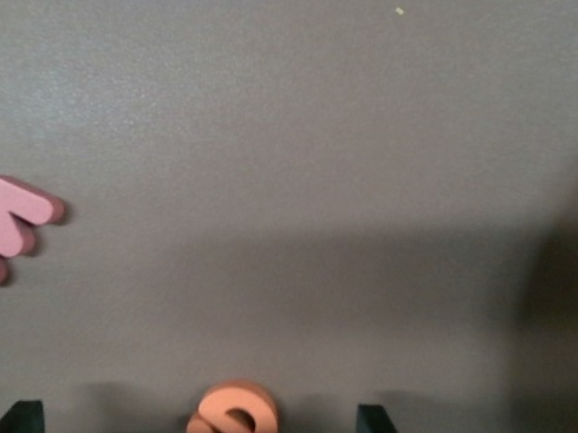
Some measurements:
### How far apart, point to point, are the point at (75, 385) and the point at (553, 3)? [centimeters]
18.0

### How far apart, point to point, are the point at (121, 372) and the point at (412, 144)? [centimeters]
11.2

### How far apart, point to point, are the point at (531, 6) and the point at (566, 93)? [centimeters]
2.6

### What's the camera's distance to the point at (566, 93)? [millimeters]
156

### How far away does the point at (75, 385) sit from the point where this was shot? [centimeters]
16.3

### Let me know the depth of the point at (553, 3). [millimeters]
154

